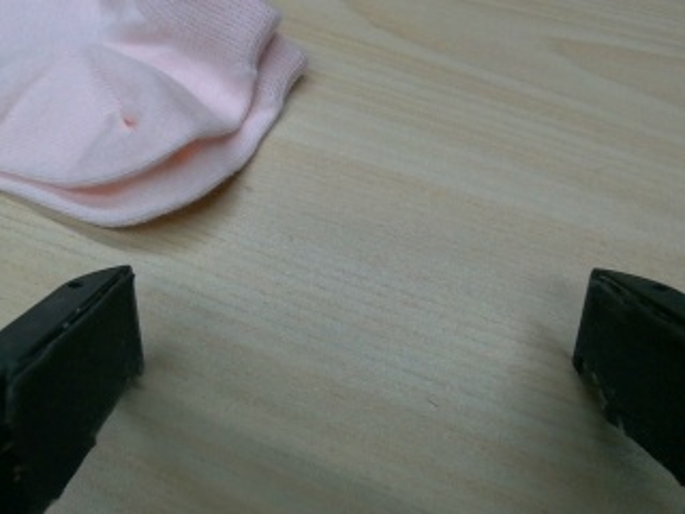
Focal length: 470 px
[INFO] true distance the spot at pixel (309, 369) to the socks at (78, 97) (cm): 10.4
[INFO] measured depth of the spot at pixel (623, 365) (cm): 7.7
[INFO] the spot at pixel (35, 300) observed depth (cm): 10.2
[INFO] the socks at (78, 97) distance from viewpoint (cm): 13.1
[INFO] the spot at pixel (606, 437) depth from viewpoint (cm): 9.5
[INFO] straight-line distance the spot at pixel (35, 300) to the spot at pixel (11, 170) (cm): 4.0
